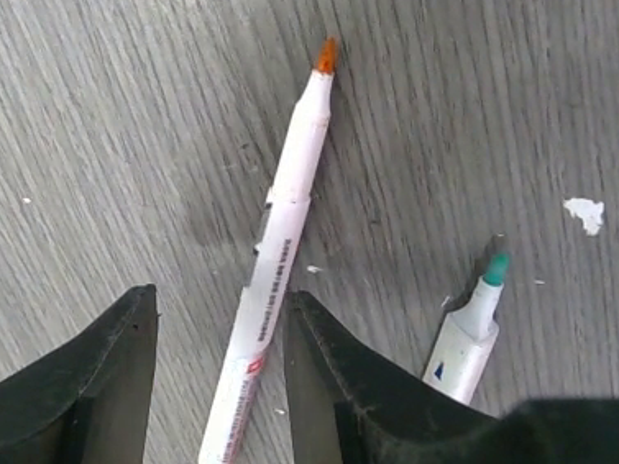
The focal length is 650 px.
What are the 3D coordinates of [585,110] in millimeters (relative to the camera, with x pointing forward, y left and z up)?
(140, -56, 25)

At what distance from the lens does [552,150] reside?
0.145m

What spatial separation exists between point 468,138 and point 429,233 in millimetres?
25

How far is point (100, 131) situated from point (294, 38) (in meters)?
0.053

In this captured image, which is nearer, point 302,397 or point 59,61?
point 302,397

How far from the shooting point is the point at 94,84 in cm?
14.7

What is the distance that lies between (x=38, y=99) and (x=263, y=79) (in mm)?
56

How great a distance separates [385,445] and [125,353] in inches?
2.25

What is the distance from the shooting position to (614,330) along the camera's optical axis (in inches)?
6.44

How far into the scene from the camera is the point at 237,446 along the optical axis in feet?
0.614

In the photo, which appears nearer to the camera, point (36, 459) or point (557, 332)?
point (36, 459)

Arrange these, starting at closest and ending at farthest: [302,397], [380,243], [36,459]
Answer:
1. [36,459]
2. [302,397]
3. [380,243]

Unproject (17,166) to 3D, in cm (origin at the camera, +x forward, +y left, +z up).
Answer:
(16.0, 7.6, 1.7)

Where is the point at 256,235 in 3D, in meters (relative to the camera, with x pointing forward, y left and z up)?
(0.161, 0.013, -0.001)

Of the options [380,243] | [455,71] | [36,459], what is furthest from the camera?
[380,243]

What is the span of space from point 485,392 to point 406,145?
7.2cm

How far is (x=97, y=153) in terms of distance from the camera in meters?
0.156

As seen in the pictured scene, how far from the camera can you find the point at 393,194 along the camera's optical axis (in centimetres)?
15.3

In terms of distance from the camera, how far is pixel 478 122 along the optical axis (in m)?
0.144

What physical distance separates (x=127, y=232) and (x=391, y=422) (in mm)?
110

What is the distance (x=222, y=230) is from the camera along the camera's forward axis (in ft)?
0.532

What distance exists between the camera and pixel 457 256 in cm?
15.9
